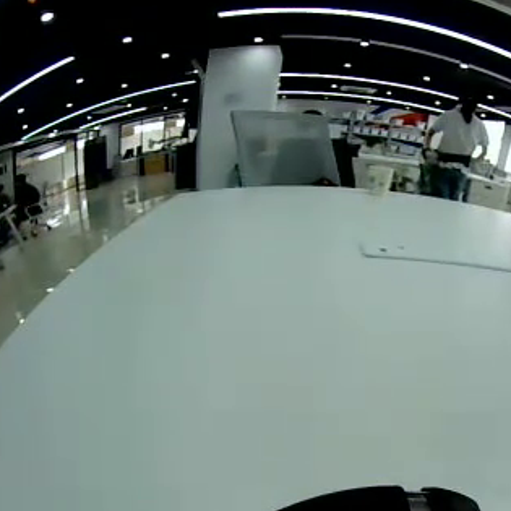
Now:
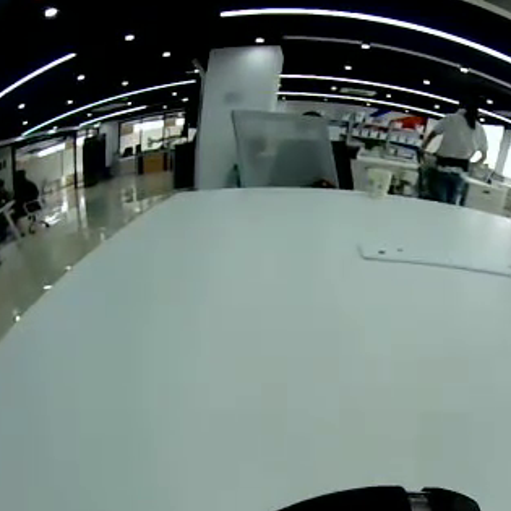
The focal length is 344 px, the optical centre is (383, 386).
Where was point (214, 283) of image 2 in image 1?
[216, 283]
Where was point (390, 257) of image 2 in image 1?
[392, 254]
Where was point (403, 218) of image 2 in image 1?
[405, 215]
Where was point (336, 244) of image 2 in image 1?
[338, 242]
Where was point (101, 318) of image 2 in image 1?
[103, 320]
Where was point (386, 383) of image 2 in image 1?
[388, 382]
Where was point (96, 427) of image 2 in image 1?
[98, 429]
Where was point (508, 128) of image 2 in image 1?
[509, 124]
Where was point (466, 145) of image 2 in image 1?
[467, 141]
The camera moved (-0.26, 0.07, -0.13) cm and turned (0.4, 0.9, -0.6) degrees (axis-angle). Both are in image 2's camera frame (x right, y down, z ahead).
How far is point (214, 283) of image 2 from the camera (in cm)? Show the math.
Match in image 1: (216, 283)
Lens distortion: too large to triangulate
Depth by eye: about 33.3 cm
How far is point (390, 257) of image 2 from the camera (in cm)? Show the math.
Match in image 1: (392, 254)
Lens distortion: too large to triangulate
Depth by eye: about 46.3 cm
